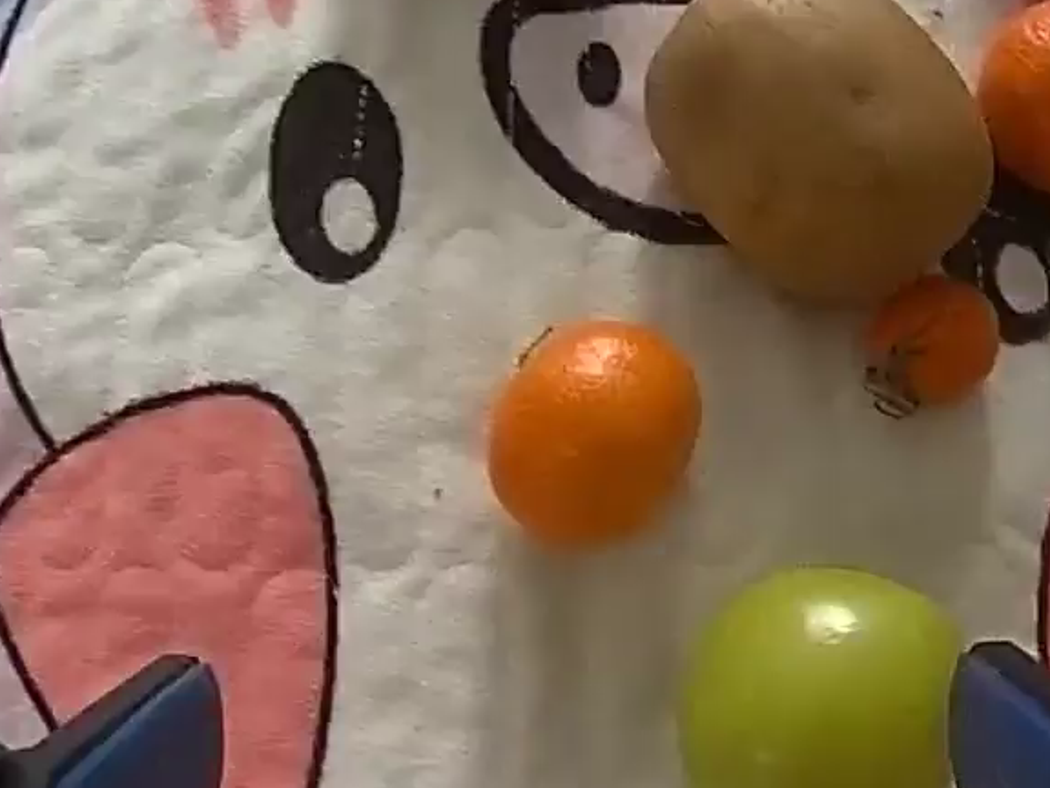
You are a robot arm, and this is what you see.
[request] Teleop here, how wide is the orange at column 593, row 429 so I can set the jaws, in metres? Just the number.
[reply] 0.035
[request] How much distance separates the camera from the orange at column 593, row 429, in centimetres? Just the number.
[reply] 22.4
